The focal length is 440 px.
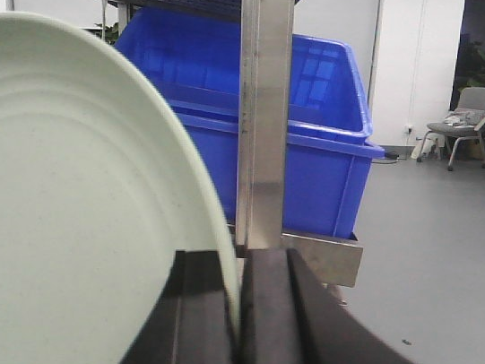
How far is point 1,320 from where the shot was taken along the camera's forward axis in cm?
16.3

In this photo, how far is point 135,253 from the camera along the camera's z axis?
14.6cm

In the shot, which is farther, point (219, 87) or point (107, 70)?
point (219, 87)

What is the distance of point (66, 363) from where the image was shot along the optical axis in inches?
6.10

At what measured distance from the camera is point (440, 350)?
1.71 meters

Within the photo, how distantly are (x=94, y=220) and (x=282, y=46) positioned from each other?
466 mm

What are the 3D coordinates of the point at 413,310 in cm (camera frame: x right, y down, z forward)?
(74.0, 55.5, 197.2)

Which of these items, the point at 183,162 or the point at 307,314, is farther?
the point at 183,162

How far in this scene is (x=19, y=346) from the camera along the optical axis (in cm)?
16.1

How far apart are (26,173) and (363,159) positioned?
1.984ft

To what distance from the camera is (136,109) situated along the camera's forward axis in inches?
5.32

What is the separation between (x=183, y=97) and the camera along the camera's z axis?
0.94 m

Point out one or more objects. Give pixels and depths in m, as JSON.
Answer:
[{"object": "steel post", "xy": [264, 94], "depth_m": 0.587}, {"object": "green plate", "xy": [67, 229], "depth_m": 0.157}, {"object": "blue bin", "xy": [308, 131], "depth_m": 0.669}]

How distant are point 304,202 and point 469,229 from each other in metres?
2.64

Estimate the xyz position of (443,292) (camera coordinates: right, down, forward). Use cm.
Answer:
(93.7, 51.6, 212.8)

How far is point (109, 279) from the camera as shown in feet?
0.49

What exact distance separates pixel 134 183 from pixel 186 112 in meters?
0.55

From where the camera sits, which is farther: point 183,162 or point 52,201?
point 52,201
